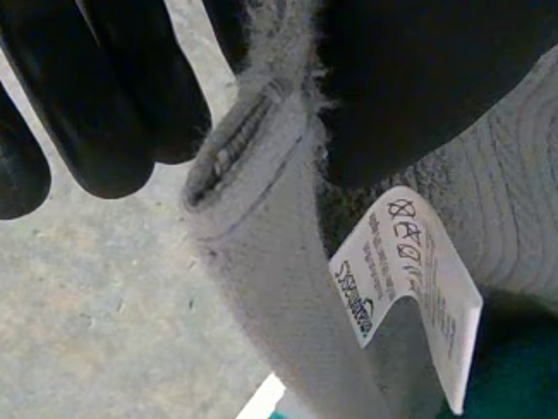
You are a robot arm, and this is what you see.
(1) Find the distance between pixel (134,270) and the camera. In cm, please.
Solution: Estimated at 60.2 centimetres.
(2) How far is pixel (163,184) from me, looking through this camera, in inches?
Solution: Maybe 23.9 inches.
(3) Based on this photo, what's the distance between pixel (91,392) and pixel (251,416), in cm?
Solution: Roughly 14.7 centimetres.
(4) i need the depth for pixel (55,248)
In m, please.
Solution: 0.583 metres or so.
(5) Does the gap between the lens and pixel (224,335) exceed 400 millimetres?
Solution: yep
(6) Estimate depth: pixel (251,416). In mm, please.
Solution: 618 millimetres.
